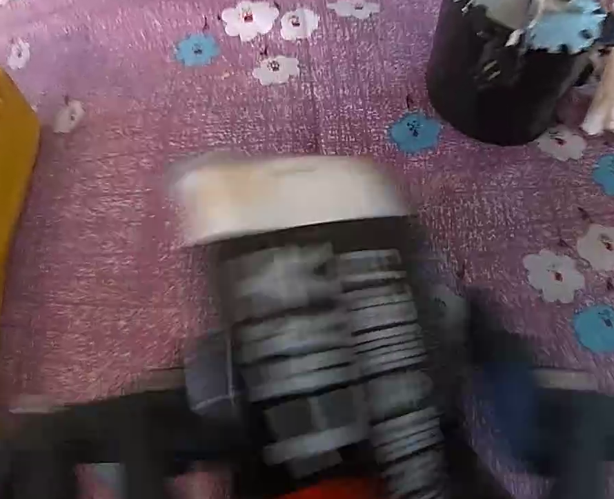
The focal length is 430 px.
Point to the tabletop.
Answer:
[236, 108]

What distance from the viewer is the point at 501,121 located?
0.436 feet

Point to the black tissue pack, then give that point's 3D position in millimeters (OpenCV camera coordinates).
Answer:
[320,341], at (2, 19, 84)

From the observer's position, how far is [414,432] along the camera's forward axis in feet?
0.268

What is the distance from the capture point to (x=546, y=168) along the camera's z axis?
0.137 meters

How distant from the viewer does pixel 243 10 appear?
0.606ft

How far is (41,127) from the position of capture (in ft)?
0.575

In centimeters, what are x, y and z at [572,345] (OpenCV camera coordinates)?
(8.3, 3.4, 11.4)

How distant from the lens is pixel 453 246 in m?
0.132

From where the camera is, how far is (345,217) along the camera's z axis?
3.83 inches

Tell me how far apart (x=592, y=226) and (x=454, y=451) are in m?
0.097

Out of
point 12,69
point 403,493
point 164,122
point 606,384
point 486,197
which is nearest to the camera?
point 403,493

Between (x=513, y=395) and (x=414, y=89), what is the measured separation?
12.5 centimetres

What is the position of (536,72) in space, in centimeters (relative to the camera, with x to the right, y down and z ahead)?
(6.9, -5.2, 10.7)

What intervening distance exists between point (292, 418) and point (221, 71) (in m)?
0.147

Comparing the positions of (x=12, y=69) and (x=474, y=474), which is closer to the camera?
(x=474, y=474)

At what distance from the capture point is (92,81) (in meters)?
0.181

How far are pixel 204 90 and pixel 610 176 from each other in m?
0.171

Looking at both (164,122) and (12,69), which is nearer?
(164,122)
